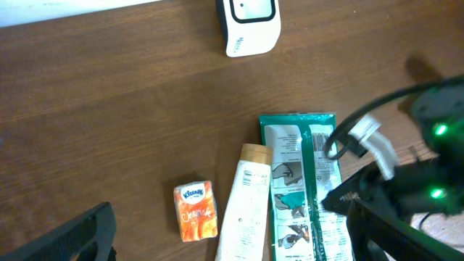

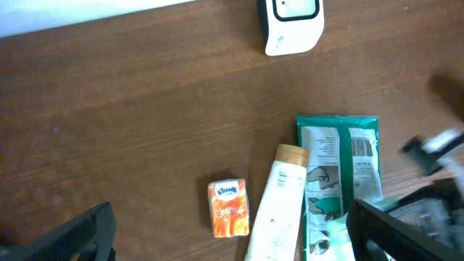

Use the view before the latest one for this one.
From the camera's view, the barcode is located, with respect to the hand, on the right.
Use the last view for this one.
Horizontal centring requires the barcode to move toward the left.
